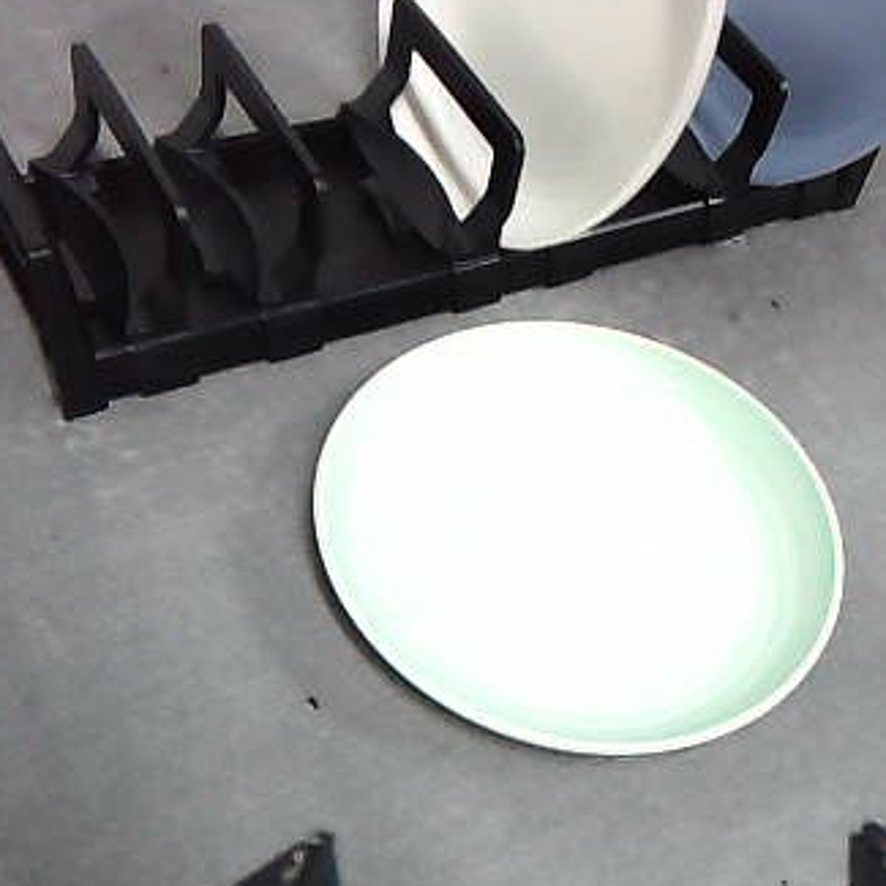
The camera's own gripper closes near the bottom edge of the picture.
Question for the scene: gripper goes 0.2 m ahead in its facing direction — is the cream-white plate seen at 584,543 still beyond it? Yes.
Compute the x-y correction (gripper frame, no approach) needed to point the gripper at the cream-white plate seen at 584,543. 0.004 m to the left; 0.068 m down.
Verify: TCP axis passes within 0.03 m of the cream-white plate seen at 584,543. No.
